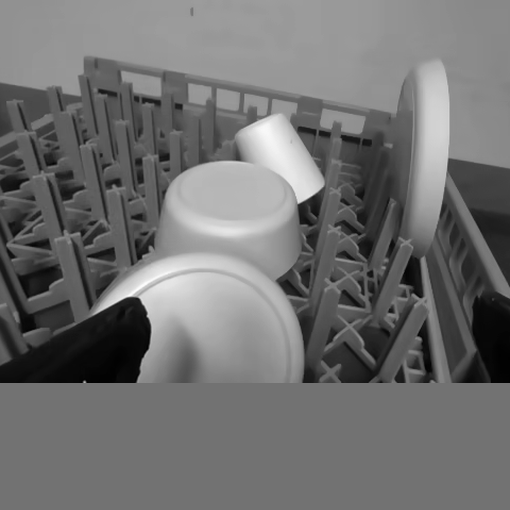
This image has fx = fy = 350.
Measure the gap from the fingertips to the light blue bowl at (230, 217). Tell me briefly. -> Measured at the fingertips, my distance to the light blue bowl at (230, 217) is 150 millimetres.
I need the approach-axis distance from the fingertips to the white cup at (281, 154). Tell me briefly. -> The gripper's remaining advance to be level with the white cup at (281, 154) is 241 millimetres.
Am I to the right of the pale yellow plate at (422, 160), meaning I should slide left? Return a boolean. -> False
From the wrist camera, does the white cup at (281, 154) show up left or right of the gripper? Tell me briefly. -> Relative to the gripper, the white cup at (281, 154) is on the left.
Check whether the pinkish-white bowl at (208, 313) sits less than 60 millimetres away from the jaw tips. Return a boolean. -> False
